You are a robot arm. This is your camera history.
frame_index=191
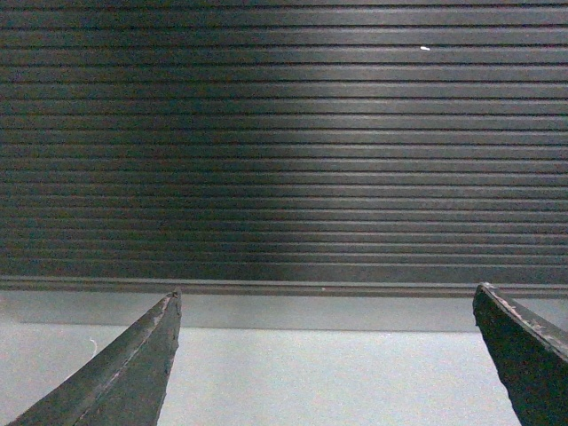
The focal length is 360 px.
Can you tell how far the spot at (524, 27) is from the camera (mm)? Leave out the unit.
465
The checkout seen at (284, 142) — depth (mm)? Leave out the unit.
539
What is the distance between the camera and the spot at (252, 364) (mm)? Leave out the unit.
635
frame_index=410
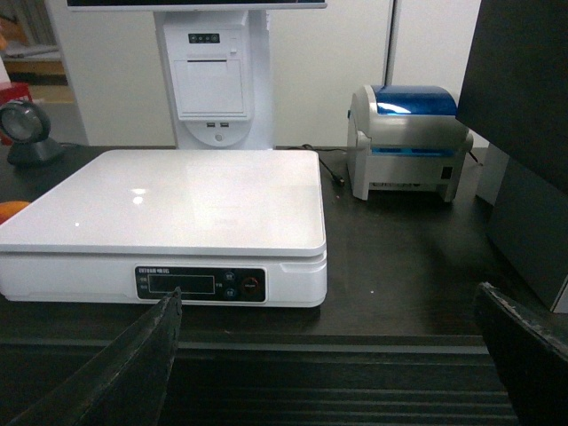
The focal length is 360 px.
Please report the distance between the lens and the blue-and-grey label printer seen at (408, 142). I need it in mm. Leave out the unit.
555
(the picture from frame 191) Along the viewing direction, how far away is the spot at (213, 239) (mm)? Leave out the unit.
637
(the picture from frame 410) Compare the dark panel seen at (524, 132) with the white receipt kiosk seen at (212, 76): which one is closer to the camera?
dark panel
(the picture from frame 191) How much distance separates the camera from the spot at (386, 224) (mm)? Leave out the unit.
610
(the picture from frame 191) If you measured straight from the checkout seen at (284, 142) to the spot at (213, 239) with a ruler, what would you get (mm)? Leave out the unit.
221
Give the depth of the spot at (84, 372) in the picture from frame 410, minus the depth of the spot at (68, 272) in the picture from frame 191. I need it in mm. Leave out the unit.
-576
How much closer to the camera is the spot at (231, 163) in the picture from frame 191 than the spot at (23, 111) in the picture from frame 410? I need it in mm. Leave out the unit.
180
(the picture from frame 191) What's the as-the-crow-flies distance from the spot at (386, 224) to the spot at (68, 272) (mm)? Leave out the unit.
574
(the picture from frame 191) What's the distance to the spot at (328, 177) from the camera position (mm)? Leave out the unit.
568
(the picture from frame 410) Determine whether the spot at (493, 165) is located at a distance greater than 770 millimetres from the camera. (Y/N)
N.
